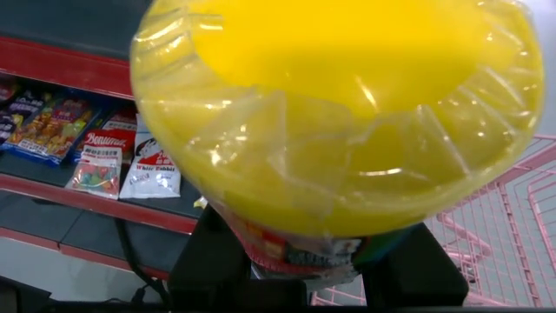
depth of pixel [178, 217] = 64.6 cm.
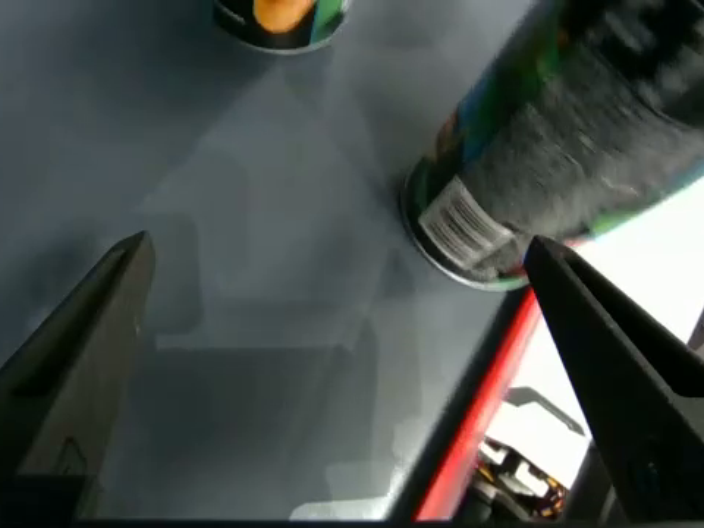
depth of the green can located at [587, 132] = 11.8 cm.
